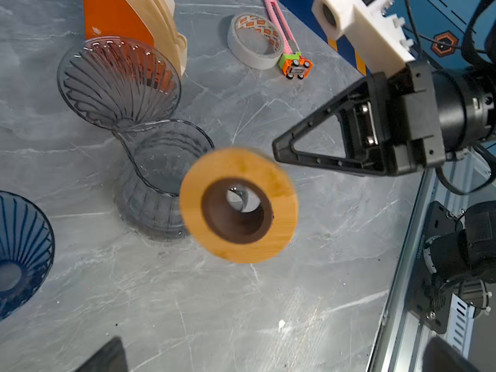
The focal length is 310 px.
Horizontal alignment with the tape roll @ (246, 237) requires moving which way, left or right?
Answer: left
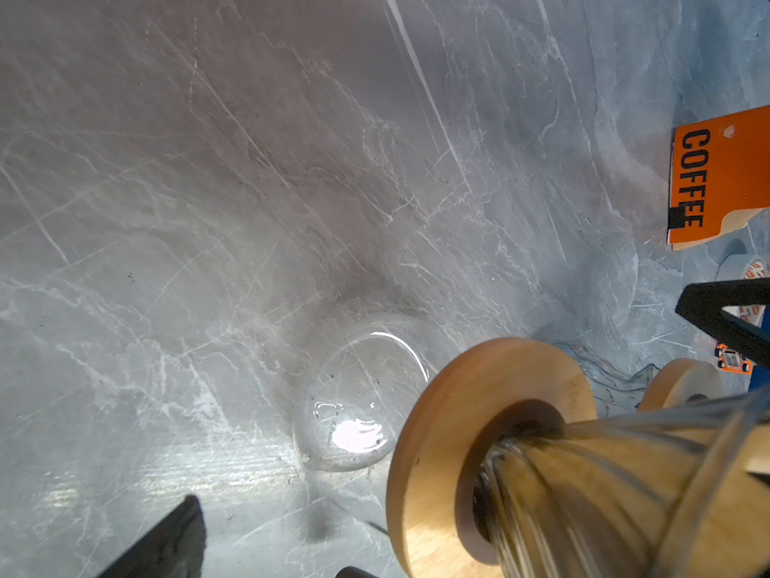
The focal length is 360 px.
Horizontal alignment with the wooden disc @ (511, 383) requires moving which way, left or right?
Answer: right
